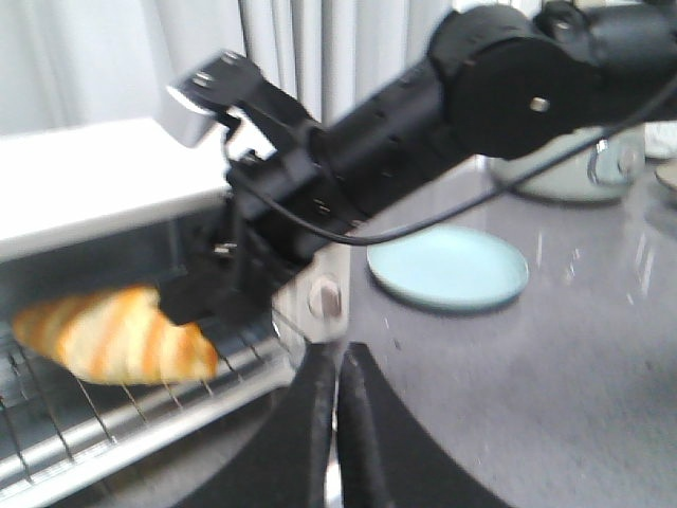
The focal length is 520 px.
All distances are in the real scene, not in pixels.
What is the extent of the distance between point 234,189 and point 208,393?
206 millimetres

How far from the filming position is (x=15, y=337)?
0.397m

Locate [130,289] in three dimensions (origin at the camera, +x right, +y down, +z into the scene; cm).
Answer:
(-15.2, 4.1, 38.3)

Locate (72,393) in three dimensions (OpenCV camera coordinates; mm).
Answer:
(-208, 125, 410)

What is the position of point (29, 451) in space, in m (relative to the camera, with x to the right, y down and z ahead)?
(-0.209, 0.147, 0.354)

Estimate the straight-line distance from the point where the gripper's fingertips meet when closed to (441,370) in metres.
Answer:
0.403

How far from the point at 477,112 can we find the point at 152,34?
0.457m

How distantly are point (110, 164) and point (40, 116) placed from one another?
214 millimetres

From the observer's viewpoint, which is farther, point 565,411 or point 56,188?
point 565,411

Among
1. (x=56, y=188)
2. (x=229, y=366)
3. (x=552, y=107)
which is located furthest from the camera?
(x=229, y=366)

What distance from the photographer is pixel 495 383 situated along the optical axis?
47.9 centimetres

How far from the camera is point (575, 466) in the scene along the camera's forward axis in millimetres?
397

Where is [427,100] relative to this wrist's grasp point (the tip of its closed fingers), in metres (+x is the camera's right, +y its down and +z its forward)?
(0.041, -0.093, 0.121)

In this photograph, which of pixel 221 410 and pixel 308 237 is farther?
pixel 221 410

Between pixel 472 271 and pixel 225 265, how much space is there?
438 mm

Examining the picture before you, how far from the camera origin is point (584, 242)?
73.1 centimetres

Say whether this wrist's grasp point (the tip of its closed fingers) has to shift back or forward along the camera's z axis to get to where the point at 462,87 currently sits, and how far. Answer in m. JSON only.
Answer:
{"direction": "forward", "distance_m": 0.106}

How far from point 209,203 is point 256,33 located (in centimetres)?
38.5

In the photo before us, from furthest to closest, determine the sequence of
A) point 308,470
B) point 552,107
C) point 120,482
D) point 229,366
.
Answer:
point 229,366, point 120,482, point 552,107, point 308,470

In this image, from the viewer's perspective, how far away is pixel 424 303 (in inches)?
23.15

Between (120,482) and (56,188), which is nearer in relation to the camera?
(56,188)

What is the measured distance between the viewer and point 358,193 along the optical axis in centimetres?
26.3

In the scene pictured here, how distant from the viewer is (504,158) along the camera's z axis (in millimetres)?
243

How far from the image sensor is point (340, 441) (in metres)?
0.098

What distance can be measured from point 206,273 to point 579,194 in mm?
720

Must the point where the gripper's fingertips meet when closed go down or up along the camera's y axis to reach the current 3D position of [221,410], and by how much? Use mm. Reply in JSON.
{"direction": "down", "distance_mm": 104}

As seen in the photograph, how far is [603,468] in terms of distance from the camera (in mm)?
395
